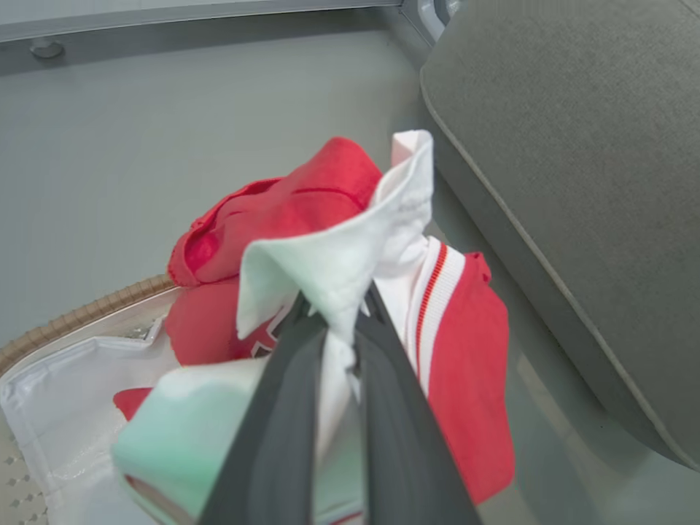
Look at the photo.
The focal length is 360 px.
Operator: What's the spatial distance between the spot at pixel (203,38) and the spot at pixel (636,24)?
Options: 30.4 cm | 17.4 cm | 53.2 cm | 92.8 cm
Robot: 53.2 cm
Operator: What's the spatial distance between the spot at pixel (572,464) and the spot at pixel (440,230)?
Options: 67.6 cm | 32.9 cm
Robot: 32.9 cm
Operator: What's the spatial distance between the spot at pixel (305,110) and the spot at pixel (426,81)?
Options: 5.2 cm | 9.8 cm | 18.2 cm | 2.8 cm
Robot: 18.2 cm
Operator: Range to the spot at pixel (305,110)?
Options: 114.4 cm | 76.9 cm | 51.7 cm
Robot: 51.7 cm
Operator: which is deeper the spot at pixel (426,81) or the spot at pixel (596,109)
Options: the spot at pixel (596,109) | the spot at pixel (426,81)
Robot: the spot at pixel (426,81)
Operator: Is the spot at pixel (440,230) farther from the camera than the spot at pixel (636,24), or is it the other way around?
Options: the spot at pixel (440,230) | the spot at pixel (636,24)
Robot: the spot at pixel (440,230)
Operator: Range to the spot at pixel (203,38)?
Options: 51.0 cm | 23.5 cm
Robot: 51.0 cm
